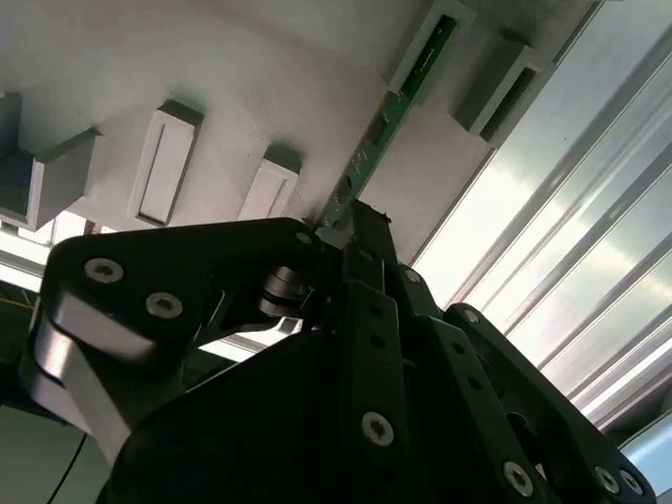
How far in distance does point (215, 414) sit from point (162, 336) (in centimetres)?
1.5

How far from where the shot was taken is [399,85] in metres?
0.153

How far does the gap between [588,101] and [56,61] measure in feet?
0.746

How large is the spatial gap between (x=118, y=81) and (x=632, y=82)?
22.0cm

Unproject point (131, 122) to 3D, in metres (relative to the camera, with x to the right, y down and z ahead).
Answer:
(-0.089, -0.056, 0.181)

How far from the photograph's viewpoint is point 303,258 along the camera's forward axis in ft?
0.364

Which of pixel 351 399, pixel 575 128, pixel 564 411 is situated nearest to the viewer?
pixel 351 399

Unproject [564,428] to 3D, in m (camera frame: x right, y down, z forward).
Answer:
(0.050, 0.039, 0.090)

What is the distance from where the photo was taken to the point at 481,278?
233 millimetres

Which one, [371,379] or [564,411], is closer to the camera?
[371,379]

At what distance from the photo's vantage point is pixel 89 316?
0.223 feet

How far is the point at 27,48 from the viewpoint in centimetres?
16.7

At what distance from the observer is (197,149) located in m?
0.188

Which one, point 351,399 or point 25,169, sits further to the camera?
point 25,169

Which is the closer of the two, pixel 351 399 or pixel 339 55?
pixel 351 399

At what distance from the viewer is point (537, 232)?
0.712ft

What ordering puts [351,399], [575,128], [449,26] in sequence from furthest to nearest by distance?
[575,128], [449,26], [351,399]

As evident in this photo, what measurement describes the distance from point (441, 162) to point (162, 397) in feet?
0.523

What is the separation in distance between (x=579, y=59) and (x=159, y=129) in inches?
7.02

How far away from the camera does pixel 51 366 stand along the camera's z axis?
0.249 feet

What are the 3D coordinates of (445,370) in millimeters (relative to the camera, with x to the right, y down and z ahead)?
(23, 25, 86)

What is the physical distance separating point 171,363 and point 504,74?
5.86 inches

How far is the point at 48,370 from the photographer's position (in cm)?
7.7
